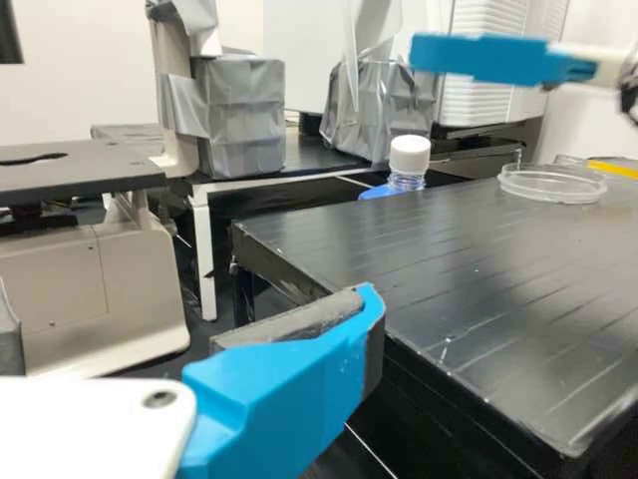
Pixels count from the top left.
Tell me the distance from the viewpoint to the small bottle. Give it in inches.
16.9 inches
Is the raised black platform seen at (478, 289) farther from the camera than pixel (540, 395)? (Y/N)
Y
